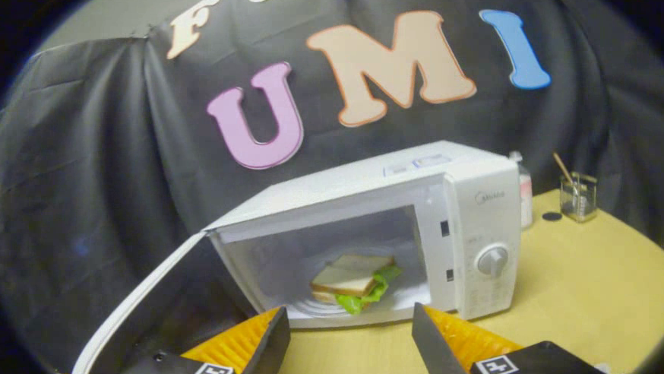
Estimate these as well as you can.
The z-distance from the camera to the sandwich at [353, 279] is 340 mm.
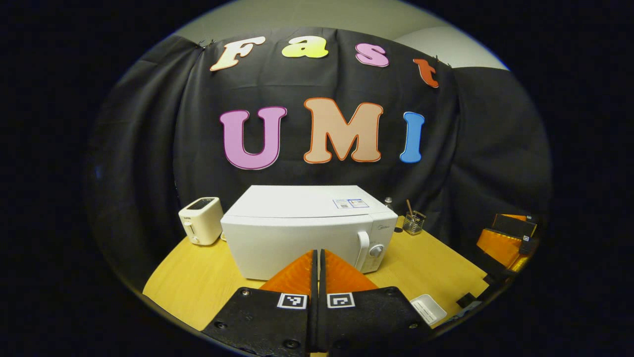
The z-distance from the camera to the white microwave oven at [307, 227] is 295 mm.
